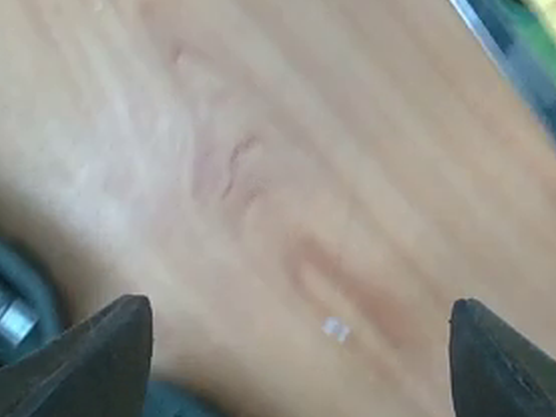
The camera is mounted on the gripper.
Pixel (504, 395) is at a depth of 10 cm.
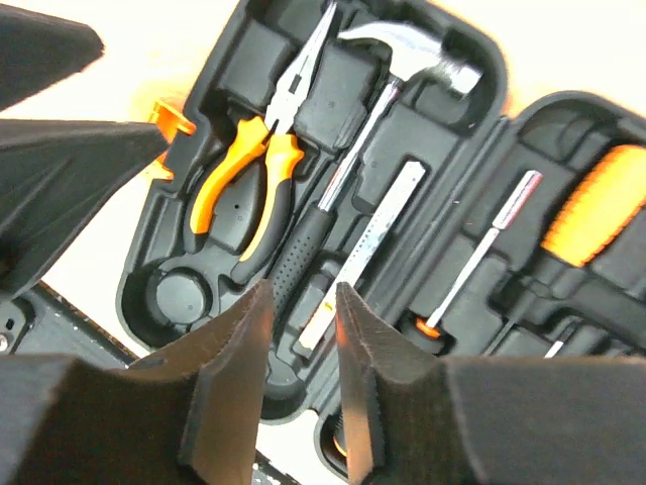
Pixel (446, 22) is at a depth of 19 cm.
